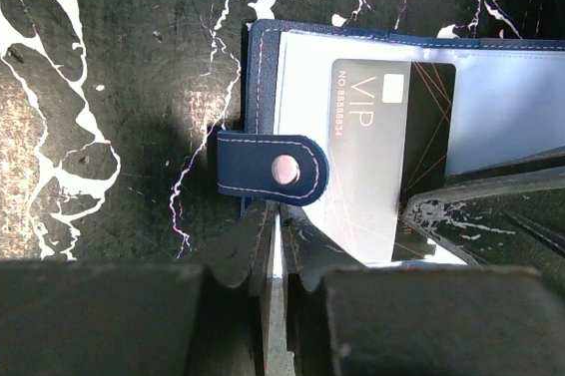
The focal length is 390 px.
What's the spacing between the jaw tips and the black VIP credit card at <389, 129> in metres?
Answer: 0.054 m
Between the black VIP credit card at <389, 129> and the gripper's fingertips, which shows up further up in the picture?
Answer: the black VIP credit card at <389, 129>
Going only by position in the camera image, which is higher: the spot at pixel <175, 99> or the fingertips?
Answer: the spot at pixel <175, 99>
